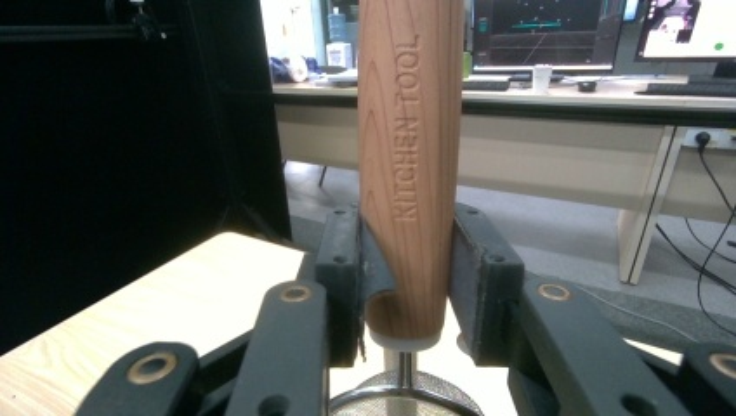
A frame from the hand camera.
Question: Nearer to camera: the spot at column 236, row 279, or the wooden-handled strainer seen at column 408, row 174?
Answer: the wooden-handled strainer seen at column 408, row 174

Question: Give the depth of the spot at column 608, row 99 relative to the camera. Round it.
Answer: 45 inches

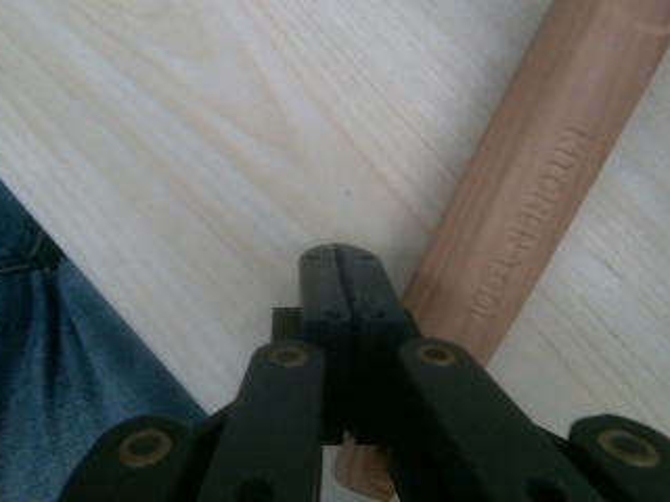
Question: Nearer to camera: the spot at column 585, row 132, or the spot at column 70, row 329?
Answer: the spot at column 585, row 132

Question: Give the depth of the wooden handle seen at column 530, row 197 relative to the camera. Round it.
Answer: 4 inches

